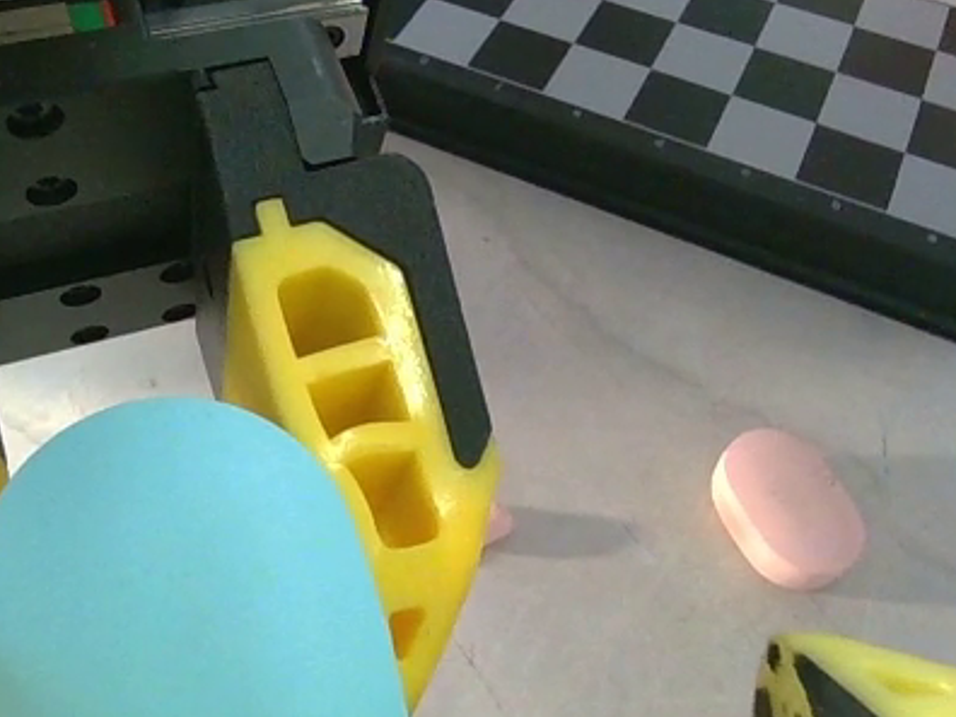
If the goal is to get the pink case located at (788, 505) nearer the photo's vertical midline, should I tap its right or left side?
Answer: right
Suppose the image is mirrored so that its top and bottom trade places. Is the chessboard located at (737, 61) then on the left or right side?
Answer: right
